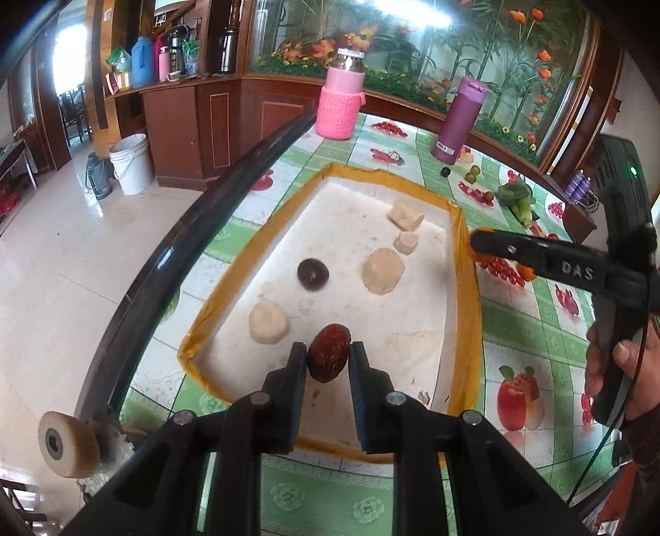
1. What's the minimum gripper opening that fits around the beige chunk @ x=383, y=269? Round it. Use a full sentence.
The real width of the beige chunk @ x=383, y=269 is roughly 0.03 meters.
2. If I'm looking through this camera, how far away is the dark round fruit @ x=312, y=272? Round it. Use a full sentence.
Looking through the camera, the dark round fruit @ x=312, y=272 is about 0.21 meters away.
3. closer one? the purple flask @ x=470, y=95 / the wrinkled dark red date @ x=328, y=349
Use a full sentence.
Of the purple flask @ x=470, y=95 and the wrinkled dark red date @ x=328, y=349, the lower depth value goes to the wrinkled dark red date.
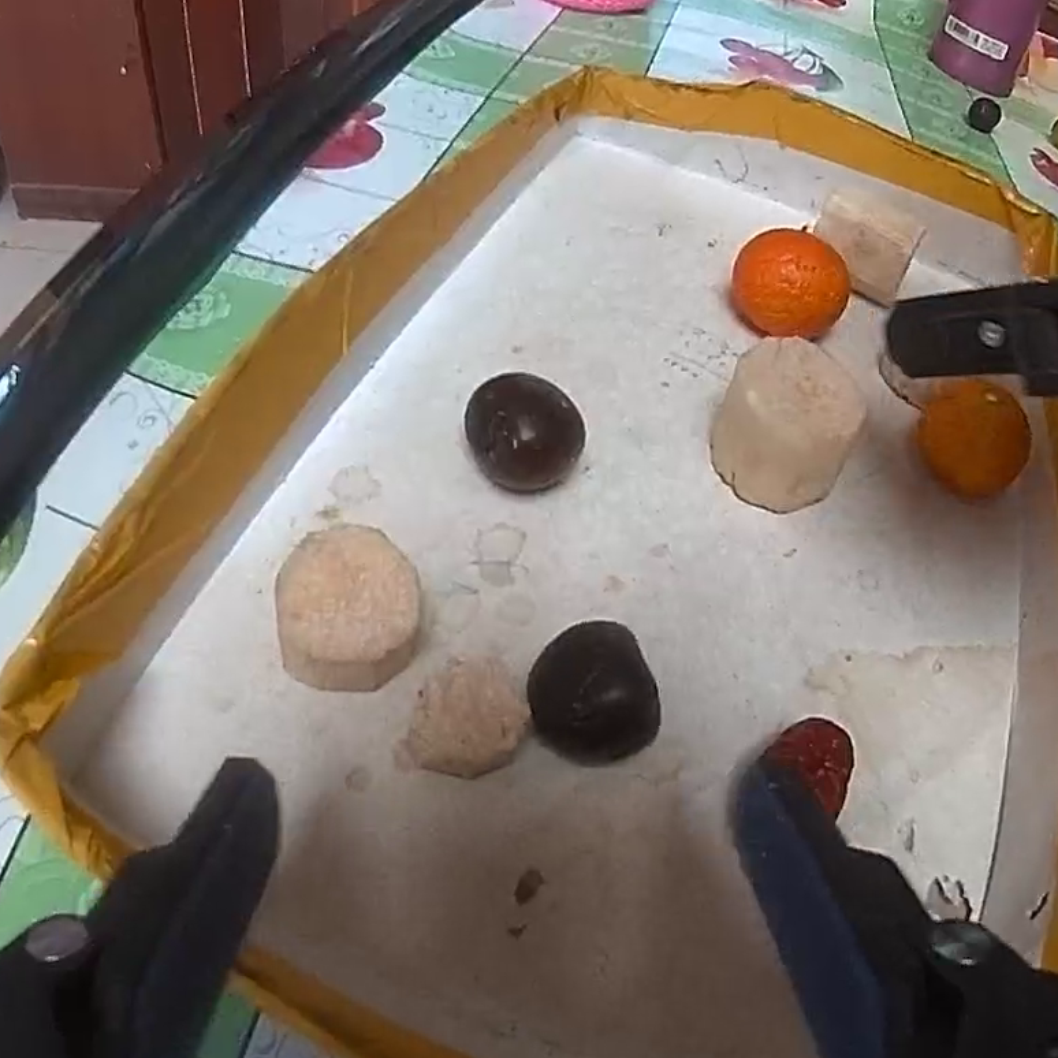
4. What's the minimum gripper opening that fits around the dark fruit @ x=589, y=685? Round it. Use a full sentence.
The real width of the dark fruit @ x=589, y=685 is roughly 0.02 meters.
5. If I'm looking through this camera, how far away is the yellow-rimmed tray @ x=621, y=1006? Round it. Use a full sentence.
Looking through the camera, the yellow-rimmed tray @ x=621, y=1006 is about 0.13 meters away.
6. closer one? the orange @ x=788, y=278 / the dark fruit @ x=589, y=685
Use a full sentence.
Of the orange @ x=788, y=278 and the dark fruit @ x=589, y=685, the lower depth value goes to the dark fruit.
